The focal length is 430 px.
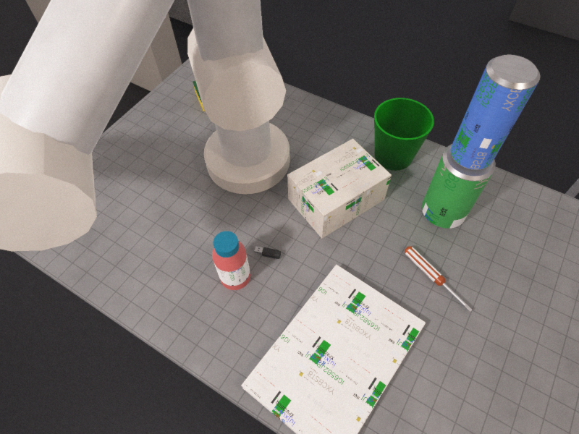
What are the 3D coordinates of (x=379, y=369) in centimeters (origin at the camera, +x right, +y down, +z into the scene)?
(10.8, 18.2, 51.2)

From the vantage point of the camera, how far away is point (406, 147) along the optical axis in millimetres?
636

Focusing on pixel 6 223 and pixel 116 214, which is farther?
pixel 116 214

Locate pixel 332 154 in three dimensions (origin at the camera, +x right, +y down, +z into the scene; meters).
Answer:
(0.064, -0.093, 0.635)

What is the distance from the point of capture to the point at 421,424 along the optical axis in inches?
19.37

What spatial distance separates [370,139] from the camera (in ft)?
2.405

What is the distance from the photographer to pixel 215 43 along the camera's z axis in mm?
482

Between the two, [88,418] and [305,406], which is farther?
[88,418]

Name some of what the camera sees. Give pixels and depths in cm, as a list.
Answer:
- bottle (231, 260): 52.5 cm
- cup (402, 125): 69.6 cm
- can (493, 110): 45.5 cm

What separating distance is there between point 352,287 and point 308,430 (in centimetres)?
18.2

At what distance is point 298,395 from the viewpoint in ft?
1.634

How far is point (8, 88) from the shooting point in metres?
0.342

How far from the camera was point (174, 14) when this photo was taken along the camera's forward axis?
205.4 centimetres

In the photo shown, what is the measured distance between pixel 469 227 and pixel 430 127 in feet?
0.518

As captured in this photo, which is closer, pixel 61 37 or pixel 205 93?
pixel 61 37

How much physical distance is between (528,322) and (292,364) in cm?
31.0

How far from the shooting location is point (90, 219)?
1.225ft

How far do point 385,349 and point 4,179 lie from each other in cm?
43.2
